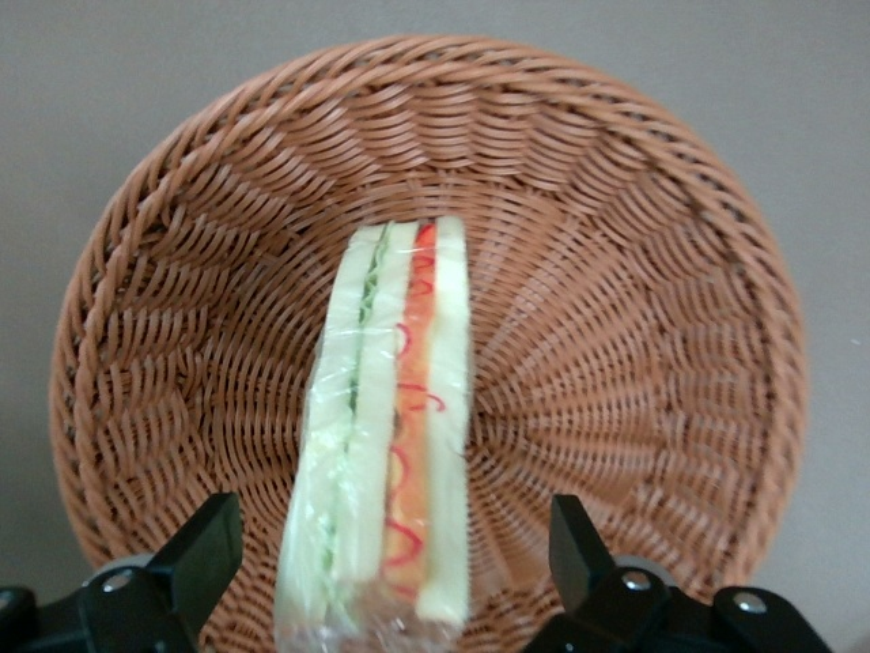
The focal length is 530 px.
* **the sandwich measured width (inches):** 2.0
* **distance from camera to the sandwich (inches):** 6.0
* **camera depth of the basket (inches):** 9.0
